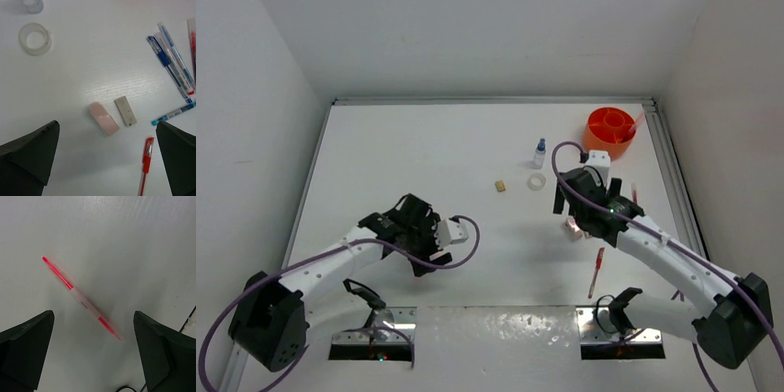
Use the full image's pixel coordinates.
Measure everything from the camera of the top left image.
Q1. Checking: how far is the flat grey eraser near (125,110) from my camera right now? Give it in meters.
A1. 0.282 meters

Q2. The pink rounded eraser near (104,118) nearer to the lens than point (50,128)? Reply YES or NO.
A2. NO

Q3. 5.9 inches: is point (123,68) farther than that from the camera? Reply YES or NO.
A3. YES

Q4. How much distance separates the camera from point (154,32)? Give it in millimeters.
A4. 300 millimeters

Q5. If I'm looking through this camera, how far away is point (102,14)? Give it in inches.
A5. 11.8 inches

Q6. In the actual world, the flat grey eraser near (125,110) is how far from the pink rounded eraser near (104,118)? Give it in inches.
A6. 1.8 inches

